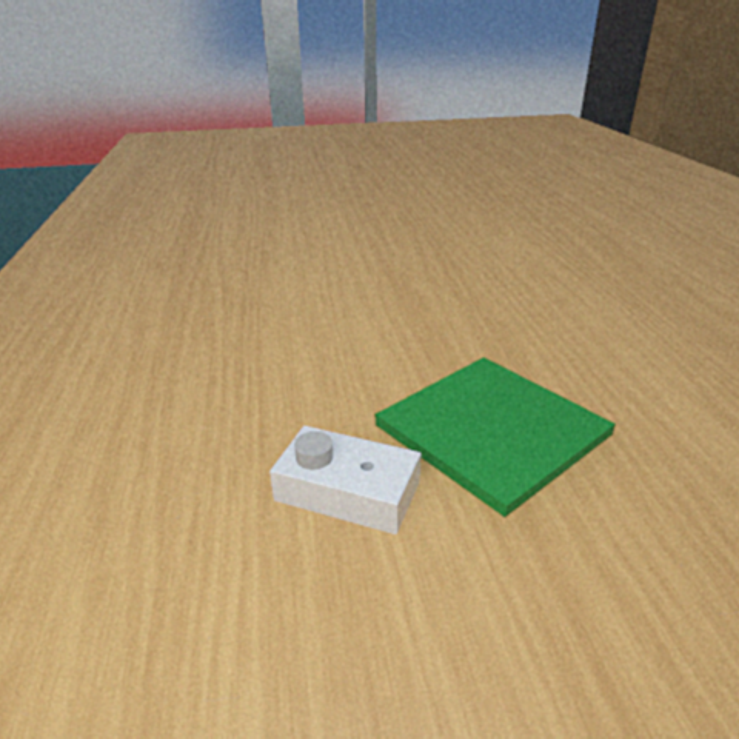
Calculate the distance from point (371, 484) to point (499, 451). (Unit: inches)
3.2 in
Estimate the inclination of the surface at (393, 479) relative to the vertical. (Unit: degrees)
90°
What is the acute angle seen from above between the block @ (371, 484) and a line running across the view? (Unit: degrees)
21°
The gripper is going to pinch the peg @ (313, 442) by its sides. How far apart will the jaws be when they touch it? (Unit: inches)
0.8 in
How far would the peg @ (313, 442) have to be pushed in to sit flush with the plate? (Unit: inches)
0.4 in
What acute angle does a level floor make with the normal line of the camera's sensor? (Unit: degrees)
33°
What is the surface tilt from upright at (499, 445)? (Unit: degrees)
90°
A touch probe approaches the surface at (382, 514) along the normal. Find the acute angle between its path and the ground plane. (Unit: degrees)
0°
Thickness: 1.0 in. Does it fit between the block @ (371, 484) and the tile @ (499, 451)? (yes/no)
no
